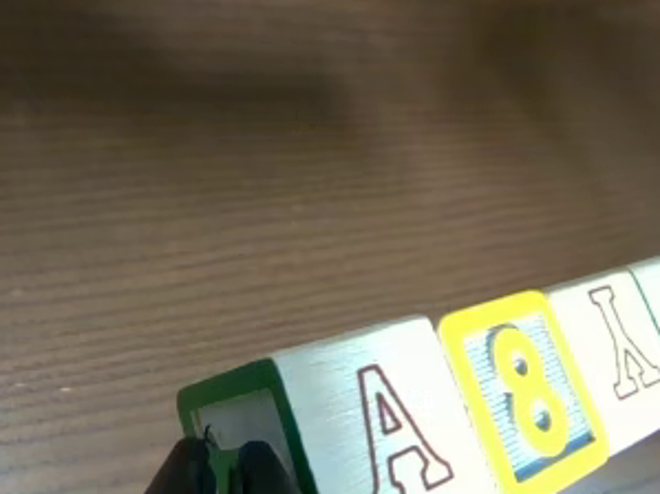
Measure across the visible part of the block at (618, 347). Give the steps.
Actual size ~ 2.8 cm
Edge pixels: (591, 279), (652, 430)
Size in pixels = sqrt((652 - 591)**2 + (430 - 279)**2) = 163 px
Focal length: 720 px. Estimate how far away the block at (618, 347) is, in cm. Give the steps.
Depth = focal length * actual size / size in pixels = 720 * 2.8 / 163 = 12.4 cm
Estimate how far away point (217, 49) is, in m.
0.236
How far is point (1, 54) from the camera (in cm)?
20.0
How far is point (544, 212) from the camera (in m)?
0.324
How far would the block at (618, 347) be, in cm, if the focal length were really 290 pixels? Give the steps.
Depth = focal length * actual size / size in pixels = 290 * 2.8 / 163 = 5.0 cm
